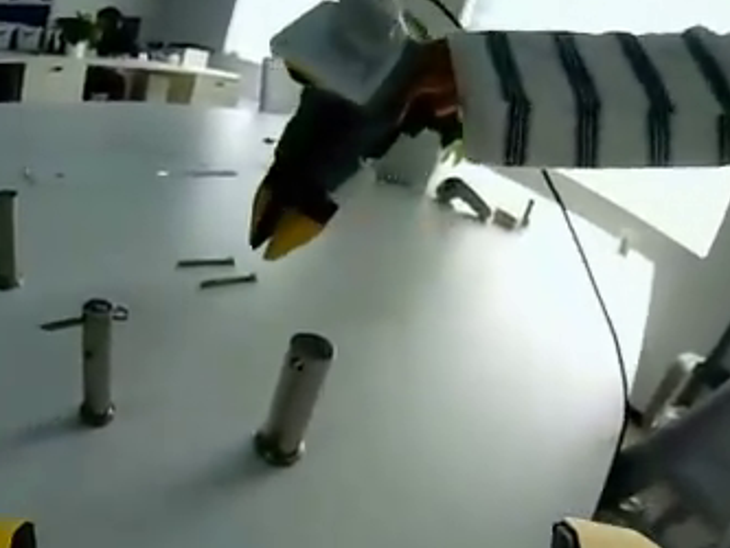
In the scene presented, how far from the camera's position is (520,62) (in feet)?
0.93

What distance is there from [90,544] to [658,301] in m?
2.55

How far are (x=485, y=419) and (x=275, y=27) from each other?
4.06 metres

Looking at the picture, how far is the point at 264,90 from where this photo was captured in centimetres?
163.9

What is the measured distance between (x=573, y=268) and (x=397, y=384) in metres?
0.69

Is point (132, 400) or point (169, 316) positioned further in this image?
point (169, 316)

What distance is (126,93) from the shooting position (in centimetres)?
361.4

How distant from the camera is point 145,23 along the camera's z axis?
4.49 m

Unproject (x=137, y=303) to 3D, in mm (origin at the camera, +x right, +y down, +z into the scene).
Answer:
(-152, 18, 283)

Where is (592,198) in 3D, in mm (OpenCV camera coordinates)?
(1229, -424, 2253)

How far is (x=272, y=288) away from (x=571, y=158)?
25.0 cm

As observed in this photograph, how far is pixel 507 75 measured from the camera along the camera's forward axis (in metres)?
0.29

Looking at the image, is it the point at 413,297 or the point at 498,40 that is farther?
the point at 413,297

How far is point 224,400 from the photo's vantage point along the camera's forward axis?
0.24 meters

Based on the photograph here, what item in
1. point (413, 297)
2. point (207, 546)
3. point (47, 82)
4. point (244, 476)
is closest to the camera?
point (207, 546)

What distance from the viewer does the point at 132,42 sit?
10.105 ft

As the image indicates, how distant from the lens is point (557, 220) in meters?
1.43

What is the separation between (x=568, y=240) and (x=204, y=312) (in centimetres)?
109.8

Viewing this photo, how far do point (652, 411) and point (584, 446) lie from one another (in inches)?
40.99

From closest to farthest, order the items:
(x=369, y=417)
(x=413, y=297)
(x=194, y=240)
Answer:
(x=369, y=417), (x=194, y=240), (x=413, y=297)

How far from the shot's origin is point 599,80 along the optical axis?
261 mm

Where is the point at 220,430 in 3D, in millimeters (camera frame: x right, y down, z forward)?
(-71, 78, 214)

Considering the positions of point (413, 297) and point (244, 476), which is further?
point (413, 297)
